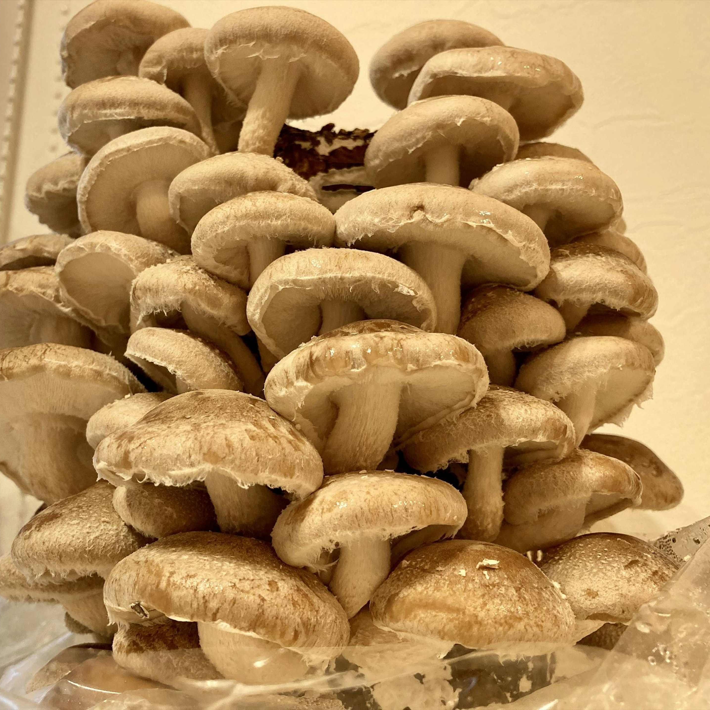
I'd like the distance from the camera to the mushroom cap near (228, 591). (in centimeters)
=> about 21.0 cm
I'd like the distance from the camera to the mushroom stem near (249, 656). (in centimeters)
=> about 22.7 cm
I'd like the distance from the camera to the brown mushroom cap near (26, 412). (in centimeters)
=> about 29.6 cm
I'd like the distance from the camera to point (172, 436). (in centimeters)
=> about 21.5 cm
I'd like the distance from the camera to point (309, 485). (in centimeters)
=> about 22.1 cm
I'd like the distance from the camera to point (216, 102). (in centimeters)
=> about 34.2 cm
